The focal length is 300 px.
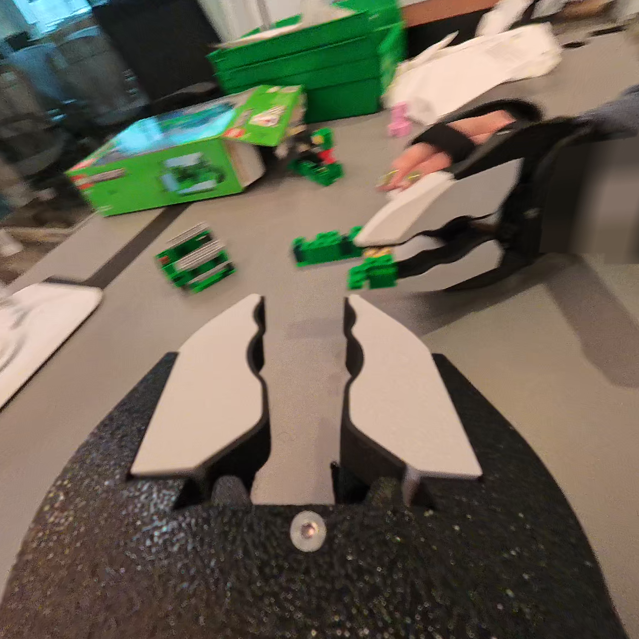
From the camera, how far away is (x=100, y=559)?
4.7 centimetres

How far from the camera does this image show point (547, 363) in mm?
192

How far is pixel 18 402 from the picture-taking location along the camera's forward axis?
26.0 centimetres

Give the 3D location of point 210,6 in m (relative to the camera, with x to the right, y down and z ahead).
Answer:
(-1.199, -3.406, 3.260)

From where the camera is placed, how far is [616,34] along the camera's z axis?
0.504 meters

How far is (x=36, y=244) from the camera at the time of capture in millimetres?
2199

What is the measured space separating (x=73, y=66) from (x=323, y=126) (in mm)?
3528

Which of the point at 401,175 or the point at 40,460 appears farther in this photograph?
the point at 40,460

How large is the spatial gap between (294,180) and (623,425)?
408 millimetres

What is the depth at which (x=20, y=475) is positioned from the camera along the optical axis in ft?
0.699

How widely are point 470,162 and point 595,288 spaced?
0.141 m

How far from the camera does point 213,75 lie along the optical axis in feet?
3.887

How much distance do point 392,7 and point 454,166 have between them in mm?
614

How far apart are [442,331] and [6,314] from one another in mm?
479

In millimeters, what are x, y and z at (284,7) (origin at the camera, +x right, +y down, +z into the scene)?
(-394, -3358, 3262)

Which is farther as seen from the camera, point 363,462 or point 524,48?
point 524,48

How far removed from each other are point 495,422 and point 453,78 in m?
0.519

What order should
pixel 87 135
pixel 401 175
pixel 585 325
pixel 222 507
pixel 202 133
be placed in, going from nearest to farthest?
1. pixel 222 507
2. pixel 401 175
3. pixel 585 325
4. pixel 202 133
5. pixel 87 135

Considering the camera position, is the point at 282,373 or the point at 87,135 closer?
the point at 282,373

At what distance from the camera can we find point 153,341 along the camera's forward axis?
0.276 meters

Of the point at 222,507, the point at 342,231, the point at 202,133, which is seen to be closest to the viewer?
the point at 222,507

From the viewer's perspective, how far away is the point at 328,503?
0.544 feet

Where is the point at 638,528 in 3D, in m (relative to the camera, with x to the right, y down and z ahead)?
(0.137, 0.090, 0.138)
